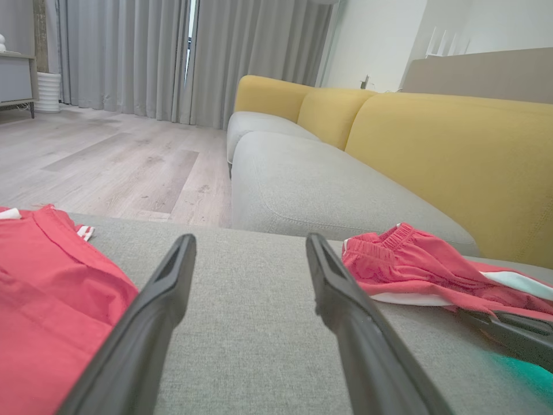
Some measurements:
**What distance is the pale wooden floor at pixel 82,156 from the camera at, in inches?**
Around 62.6 in.

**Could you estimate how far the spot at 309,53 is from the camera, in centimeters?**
It's 332.1 cm away.

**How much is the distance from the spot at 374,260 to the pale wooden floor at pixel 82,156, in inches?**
About 72.4 in, straight-line.

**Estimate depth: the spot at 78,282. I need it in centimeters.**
Looks like 18.1 cm.

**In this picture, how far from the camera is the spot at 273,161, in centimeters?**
That's 91.7 cm.

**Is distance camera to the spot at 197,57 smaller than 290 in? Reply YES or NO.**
YES

